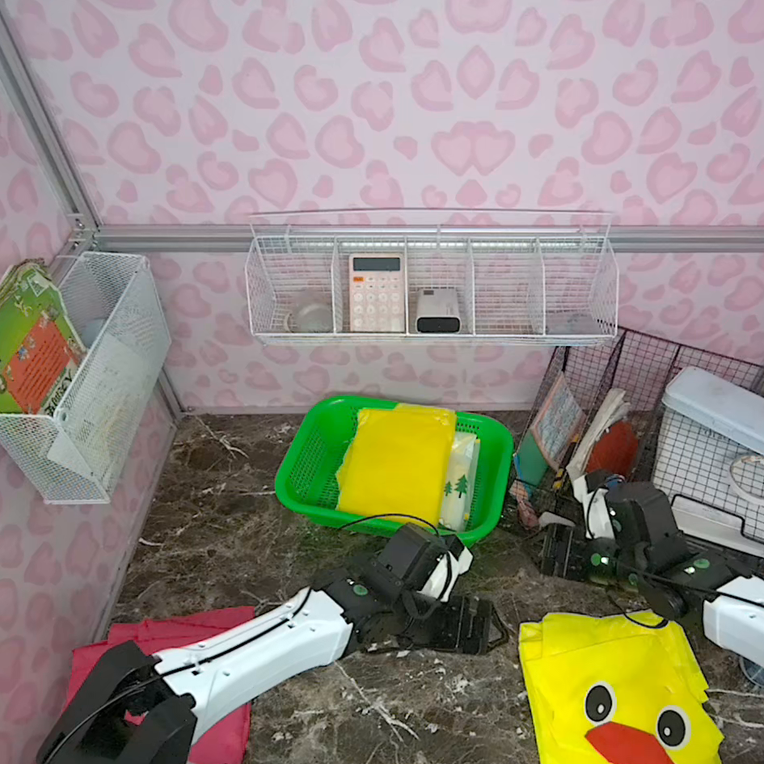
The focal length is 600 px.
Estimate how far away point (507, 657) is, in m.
0.902
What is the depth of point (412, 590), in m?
0.676
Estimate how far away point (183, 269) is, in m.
1.040
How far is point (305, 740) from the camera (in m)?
0.834
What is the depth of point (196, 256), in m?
1.019
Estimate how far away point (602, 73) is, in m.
0.822
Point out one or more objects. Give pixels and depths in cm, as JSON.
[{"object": "pink white calculator", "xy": [377, 283], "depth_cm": 95.4}, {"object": "white paper sheet", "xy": [95, 432], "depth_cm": 84.2}, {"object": "green red book", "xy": [26, 349], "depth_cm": 73.8}, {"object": "small grey white device", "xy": [436, 310], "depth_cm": 94.4}, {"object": "white wire shelf", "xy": [347, 275], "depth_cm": 94.8}, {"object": "white round dish", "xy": [314, 317], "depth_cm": 94.5}]
